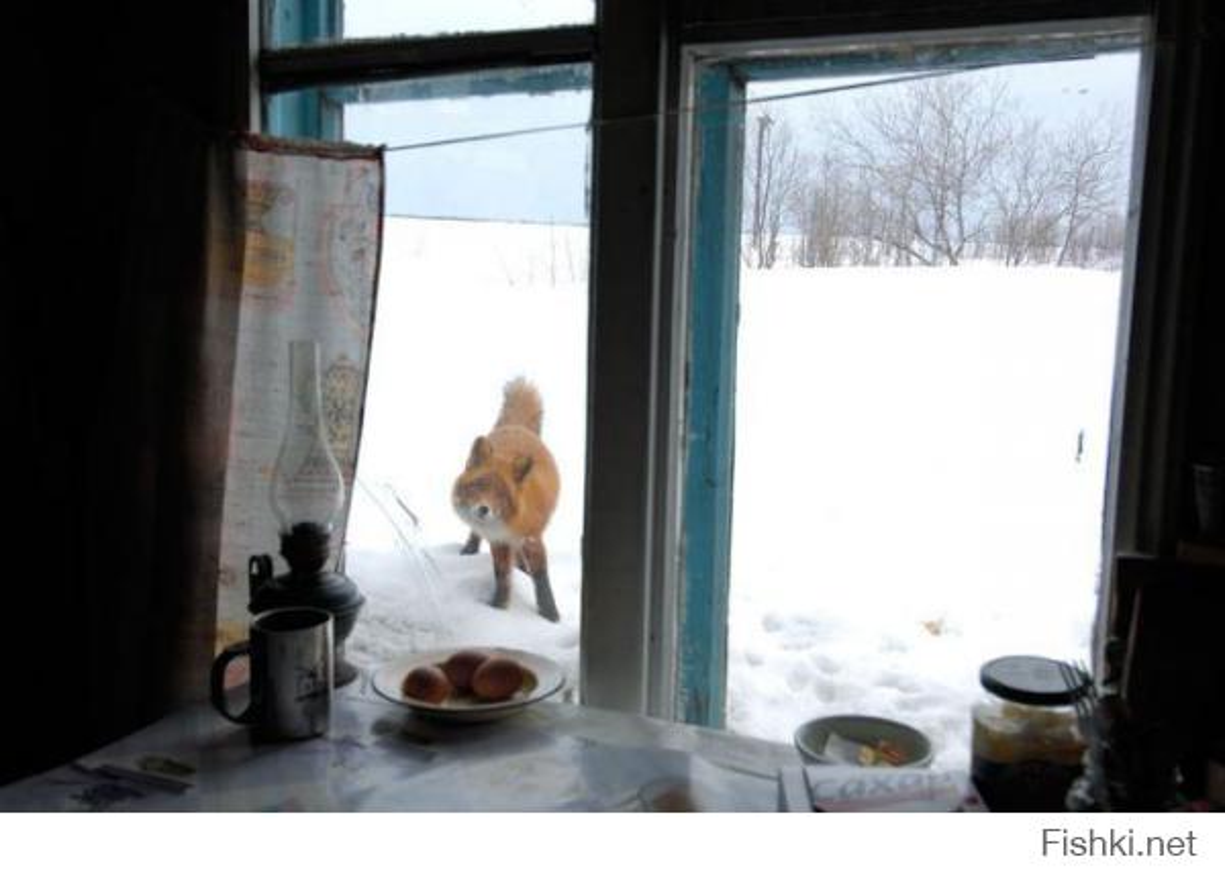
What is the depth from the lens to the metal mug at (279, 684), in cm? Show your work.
Edge pixels: (274, 610), (273, 743)
Real span across the line of sight ≈ 15.9 cm
Span in the image = sqrt((274 - 273)^2 + (743 - 610)^2) = 133 px
Focal length ≈ 950 px
Depth = focal length * real span / span in the image = 950 * 15.9 / 133 = 113.6 cm
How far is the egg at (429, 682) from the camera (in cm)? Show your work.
Edge pixels: (400, 687), (452, 687)
Real span across the line of sight ≈ 6.6 cm
Span in the image = 452 - 400 = 52 px
Depth = focal length * real span / span in the image = 950 * 6.6 / 52 = 120.6 cm
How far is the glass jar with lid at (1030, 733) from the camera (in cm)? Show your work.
Edge pixels: (1030, 654), (1030, 812)
Real span across the line of sight ≈ 15.1 cm
Span in the image = 812 - 654 = 158 px
Depth = focal length * real span / span in the image = 950 * 15.1 / 158 = 90.8 cm
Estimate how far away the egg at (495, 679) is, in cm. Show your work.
Edge pixels: (471, 679), (525, 679)
Real span across the line of sight ≈ 6.8 cm
Span in the image = 525 - 471 = 54 px
Depth = focal length * real span / span in the image = 950 * 6.8 / 54 = 119.6 cm
